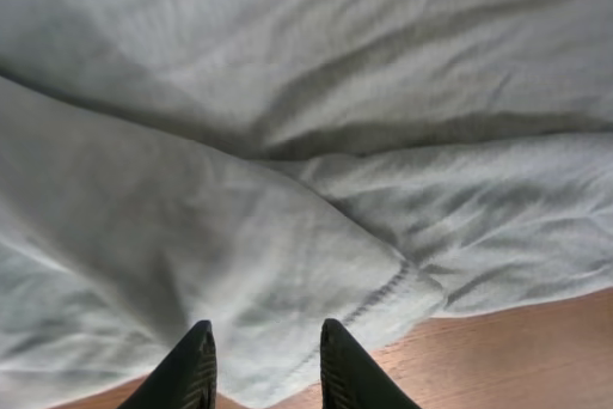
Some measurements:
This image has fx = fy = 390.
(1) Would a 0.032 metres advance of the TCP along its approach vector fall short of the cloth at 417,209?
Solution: yes
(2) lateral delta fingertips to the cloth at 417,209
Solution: Maybe 0.062 metres right.
